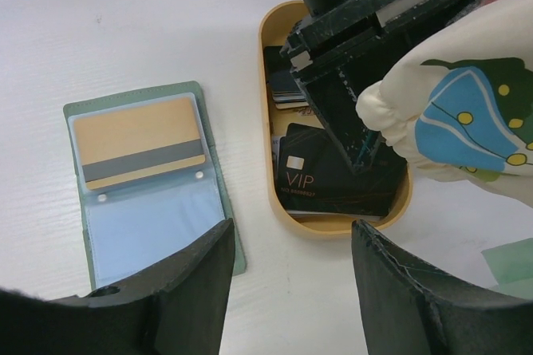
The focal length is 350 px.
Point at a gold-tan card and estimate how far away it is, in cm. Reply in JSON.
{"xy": [139, 142], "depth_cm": 25.5}
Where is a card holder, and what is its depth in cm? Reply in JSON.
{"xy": [152, 193], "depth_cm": 25.5}
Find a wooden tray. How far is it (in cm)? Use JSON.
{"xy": [319, 226], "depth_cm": 26.6}
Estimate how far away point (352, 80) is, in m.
0.19
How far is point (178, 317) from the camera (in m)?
0.08
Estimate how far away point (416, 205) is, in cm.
28.9
